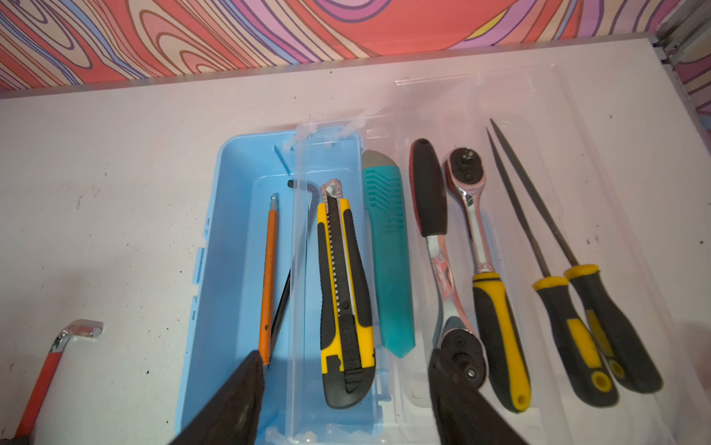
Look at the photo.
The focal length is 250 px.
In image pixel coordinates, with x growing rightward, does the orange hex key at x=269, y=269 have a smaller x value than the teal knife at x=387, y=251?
yes

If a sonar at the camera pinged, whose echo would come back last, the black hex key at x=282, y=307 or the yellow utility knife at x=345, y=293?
the black hex key

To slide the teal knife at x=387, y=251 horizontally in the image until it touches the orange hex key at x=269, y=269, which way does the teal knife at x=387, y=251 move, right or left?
left

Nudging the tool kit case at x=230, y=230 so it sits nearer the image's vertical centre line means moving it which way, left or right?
right

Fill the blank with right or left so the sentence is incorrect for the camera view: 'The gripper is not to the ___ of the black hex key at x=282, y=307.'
right

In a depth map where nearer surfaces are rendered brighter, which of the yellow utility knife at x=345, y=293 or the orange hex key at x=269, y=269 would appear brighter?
the yellow utility knife

